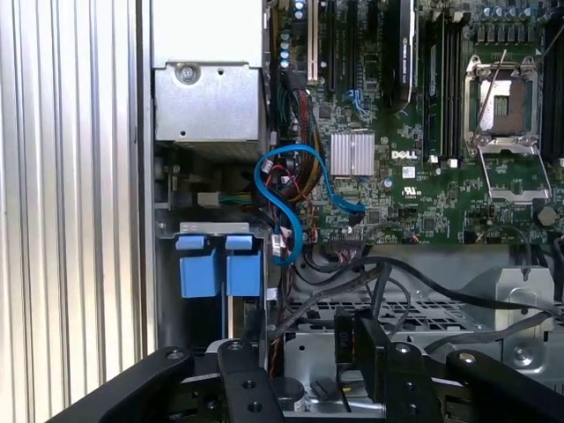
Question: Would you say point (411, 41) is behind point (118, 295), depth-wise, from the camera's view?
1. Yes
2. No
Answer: 2

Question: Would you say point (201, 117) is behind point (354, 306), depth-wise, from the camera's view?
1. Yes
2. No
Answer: 2

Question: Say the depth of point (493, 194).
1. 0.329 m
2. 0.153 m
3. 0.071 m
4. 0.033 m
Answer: 1

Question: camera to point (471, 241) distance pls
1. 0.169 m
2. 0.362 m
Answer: 2

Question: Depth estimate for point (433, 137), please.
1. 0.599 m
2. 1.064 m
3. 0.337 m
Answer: 3

